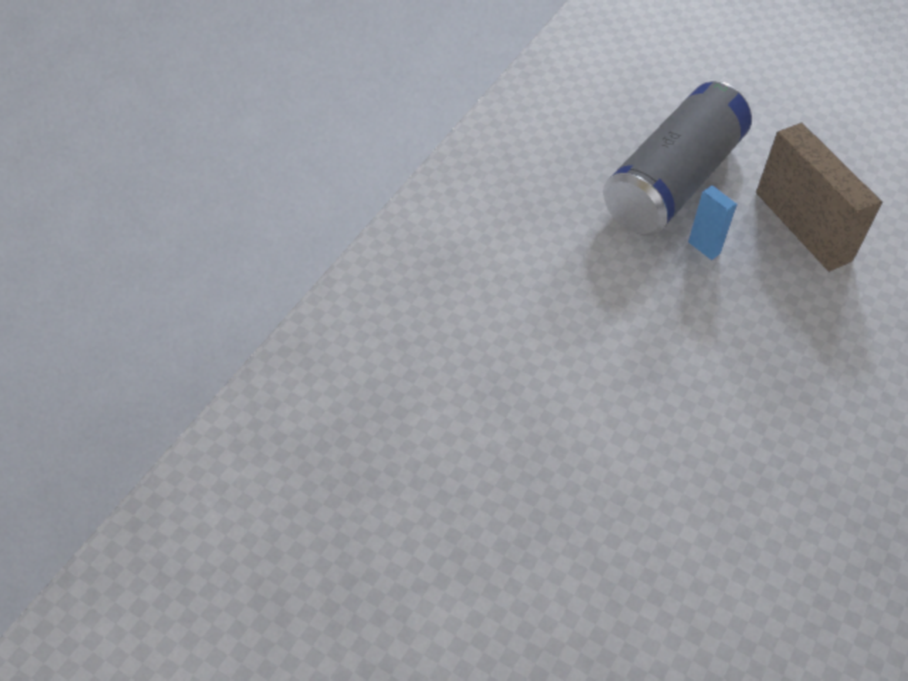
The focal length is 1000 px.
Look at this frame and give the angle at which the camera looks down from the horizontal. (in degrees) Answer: 54 degrees
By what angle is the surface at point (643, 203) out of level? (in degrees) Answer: 90 degrees
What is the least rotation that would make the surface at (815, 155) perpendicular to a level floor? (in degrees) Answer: 89 degrees
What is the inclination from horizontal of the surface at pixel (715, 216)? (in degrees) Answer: 90 degrees
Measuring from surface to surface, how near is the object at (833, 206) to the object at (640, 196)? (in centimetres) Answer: 2.9 centimetres
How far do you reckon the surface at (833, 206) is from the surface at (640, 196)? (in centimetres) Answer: 13.1 centimetres
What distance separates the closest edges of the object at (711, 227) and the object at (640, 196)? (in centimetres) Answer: 1.4 centimetres
